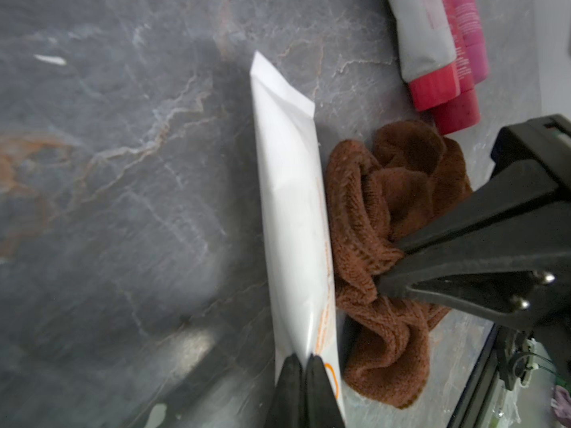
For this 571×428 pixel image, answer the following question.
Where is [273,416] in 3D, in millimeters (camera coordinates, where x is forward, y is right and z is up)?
(66, -3, -46)

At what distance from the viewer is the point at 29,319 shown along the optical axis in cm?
7.5

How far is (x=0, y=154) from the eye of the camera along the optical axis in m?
0.071

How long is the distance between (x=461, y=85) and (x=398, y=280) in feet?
0.463

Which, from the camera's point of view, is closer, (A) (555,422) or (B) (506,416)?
(B) (506,416)

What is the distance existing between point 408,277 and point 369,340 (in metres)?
0.044

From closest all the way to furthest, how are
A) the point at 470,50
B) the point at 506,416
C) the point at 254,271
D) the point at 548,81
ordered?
the point at 254,271, the point at 470,50, the point at 506,416, the point at 548,81

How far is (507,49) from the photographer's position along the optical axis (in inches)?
12.67

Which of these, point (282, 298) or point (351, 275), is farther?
point (351, 275)

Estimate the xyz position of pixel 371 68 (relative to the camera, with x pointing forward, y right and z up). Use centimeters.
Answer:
(15.8, 5.2, 8.1)

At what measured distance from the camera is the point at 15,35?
7.3cm

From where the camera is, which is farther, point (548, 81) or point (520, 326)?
point (548, 81)

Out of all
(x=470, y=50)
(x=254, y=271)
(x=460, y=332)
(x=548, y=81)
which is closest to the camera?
(x=254, y=271)

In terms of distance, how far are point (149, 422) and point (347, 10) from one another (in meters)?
0.194

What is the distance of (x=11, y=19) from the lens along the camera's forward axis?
73 millimetres

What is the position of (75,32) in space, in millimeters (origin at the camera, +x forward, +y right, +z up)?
(80, -59, 48)

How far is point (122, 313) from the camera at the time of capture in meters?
0.086

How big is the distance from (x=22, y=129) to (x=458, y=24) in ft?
0.780

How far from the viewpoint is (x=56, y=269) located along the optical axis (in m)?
0.078

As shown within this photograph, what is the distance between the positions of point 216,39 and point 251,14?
0.070 ft

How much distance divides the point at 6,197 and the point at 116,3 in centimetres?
6.1

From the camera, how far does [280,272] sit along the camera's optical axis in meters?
0.091

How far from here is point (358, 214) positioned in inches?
4.50
